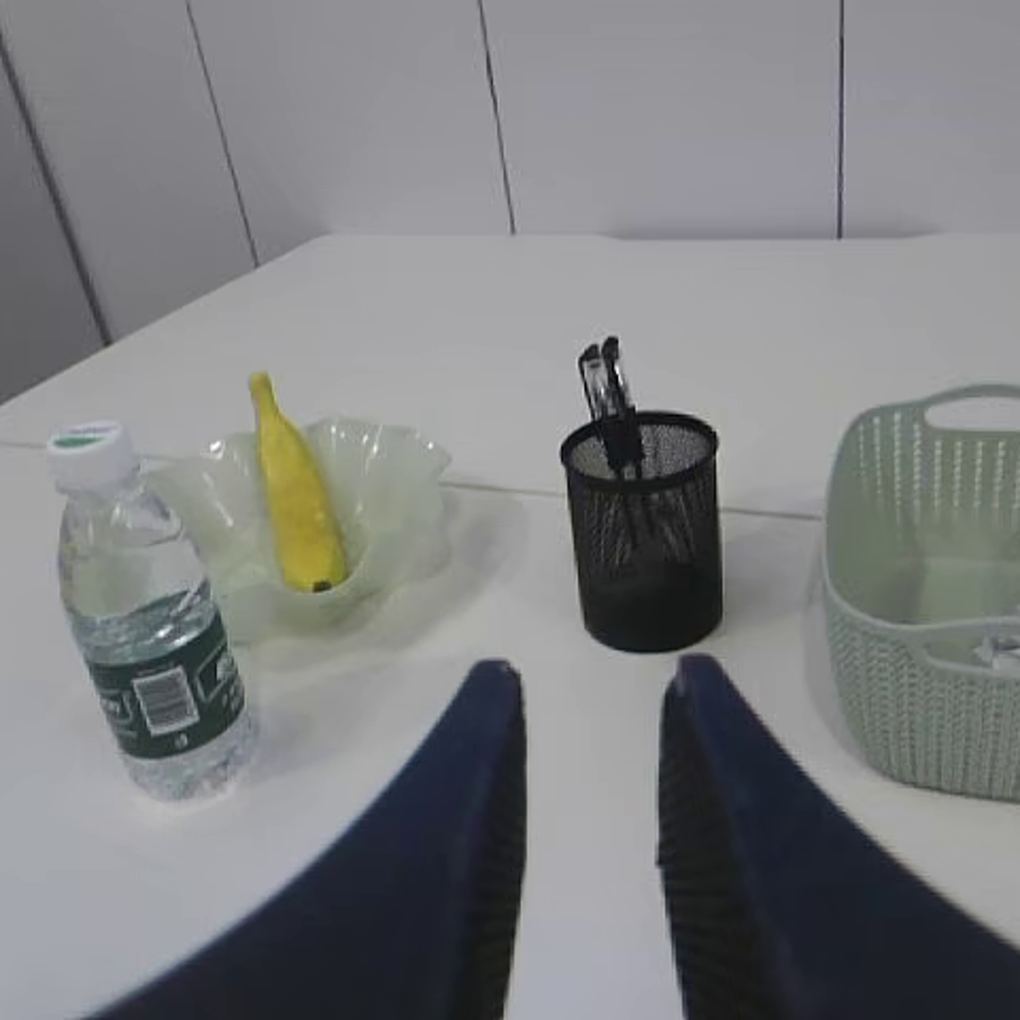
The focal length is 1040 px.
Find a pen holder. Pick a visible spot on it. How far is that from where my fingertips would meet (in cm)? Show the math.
Where the fingertips would meet: at (583, 687), depth ≈ 12.1 cm
Pen holder: at (644, 530), depth ≈ 51.8 cm
Forward = object depth - fingertip depth = 51.8 - 12.1 = 39.7 cm
Right of the fingertips ≈ 2.6 cm
Down from the fingertips ≈ 0.5 cm
Distance = sqrt(forward^2 + right^2 + down^2) = sqrt(39.7^2 + 2.6^2 + 0.5^2) = 39.8 cm
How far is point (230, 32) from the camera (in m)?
1.367
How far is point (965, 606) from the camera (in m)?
0.556
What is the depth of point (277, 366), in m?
1.011
